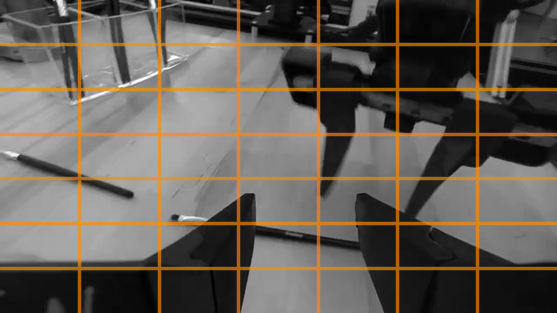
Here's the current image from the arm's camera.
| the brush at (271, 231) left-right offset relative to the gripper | Left 1.7 cm |
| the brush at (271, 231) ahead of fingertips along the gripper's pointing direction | 7.2 cm |
